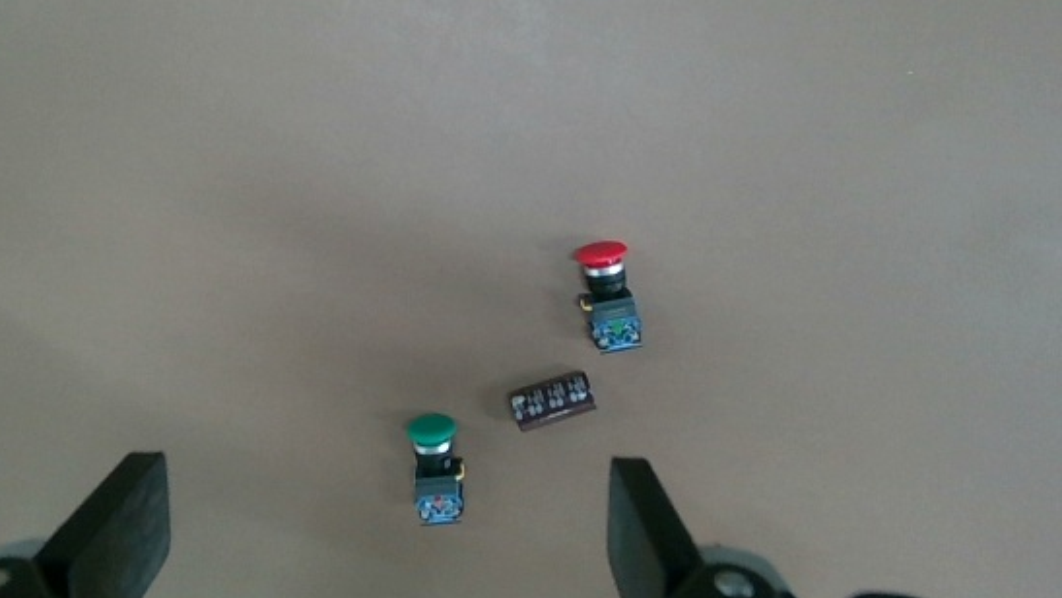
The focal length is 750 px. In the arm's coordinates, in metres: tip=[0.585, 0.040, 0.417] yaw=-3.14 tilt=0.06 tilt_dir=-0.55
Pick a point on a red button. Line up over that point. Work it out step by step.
Red button: pixel (602, 253)
Spot straight below the gripper: (455, 235)
Error right in the picture: about 0.109 m
Error up in the picture: about -0.011 m
Picture right, in the arm's axes = (cos(yaw), sin(yaw)) = (cos(-3.14), sin(-3.14)) = (-1.000, -0.002)
Picture up, in the arm's axes = (-sin(yaw), cos(yaw)) = (0.002, -1.000)
Move = error right * picture right + error up * picture up = 0.109 * (-1.000, -0.002) + (-0.011) * (0.002, -1.000) = (-0.109, 0.011) m
New position = tip + move = (0.585, 0.040) + (-0.109, 0.011) = (0.476, 0.051) m
Distance to move = sqrt((-0.109)^2 + 0.011^2) = 0.110 m
Lined up already (within 0.02 m)? 0.110 >= 0.02, so no
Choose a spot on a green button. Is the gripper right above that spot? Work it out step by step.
Green button: pixel (433, 428)
Spot straight below the gripper: (455, 235)
Error right in the picture: about -0.018 m
Error up in the picture: about -0.148 m
Picture right, in the arm's axes = (cos(yaw), sin(yaw)) = (cos(-3.14), sin(-3.14)) = (-1.000, -0.002)
Picture up, in the arm's axes = (-sin(yaw), cos(yaw)) = (0.002, -1.000)
Move = error right * picture right + error up * picture up = -0.018 * (-1.000, -0.002) + (-0.148) * (0.002, -1.000) = (0.018, 0.148) m
New position = tip + move = (0.585, 0.040) + (0.018, 0.148) = (0.603, 0.188) m
Distance to move = sqrt(0.018^2 + 0.148^2) = 0.149 m
Lined up (within 0.02 m)? 0.149 >= 0.02, so no
